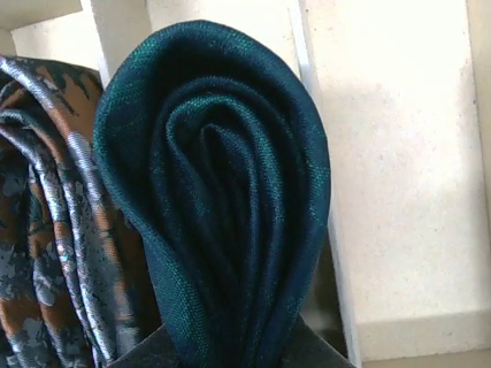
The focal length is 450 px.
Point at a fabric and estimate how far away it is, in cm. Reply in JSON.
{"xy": [211, 146], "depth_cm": 9.3}
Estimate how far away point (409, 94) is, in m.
0.163
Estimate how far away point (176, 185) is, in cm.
8.9
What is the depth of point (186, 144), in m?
0.091
